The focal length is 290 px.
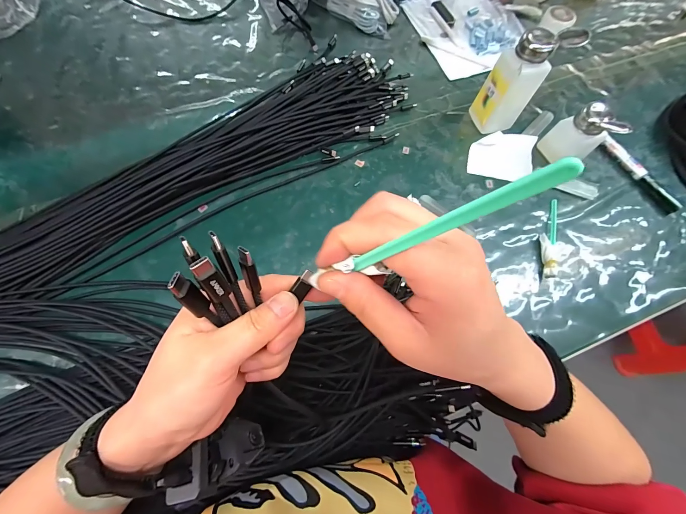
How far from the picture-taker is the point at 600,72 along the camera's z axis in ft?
1.683

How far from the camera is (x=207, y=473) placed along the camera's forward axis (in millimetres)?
183

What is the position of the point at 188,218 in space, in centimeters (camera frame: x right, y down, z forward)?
(-20.5, -5.1, 38.5)

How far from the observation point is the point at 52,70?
0.472m

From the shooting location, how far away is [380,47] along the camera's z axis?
1.710 ft

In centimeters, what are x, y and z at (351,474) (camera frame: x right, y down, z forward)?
(0.7, 17.4, 23.2)

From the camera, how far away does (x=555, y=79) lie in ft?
1.644

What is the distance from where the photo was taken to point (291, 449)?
0.281m

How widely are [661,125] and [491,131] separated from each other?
29.7 centimetres

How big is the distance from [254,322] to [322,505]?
159 mm

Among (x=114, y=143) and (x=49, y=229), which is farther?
(x=114, y=143)

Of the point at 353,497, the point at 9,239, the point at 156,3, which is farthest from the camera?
the point at 156,3

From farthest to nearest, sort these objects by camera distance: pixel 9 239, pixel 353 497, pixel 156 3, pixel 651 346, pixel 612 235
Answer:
pixel 651 346 → pixel 156 3 → pixel 612 235 → pixel 9 239 → pixel 353 497

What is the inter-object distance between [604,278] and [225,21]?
73.4cm

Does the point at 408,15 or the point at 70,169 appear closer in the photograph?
the point at 70,169

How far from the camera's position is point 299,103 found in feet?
1.430

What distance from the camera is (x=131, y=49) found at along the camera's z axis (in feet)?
1.625

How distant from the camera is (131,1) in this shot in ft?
1.773

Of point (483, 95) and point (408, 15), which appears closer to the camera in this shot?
point (483, 95)

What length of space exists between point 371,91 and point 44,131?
492 mm

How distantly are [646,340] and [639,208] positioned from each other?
3.112 feet

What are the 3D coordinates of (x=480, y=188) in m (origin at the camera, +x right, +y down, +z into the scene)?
(0.196, -0.098, 0.412)

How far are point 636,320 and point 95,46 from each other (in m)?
0.906
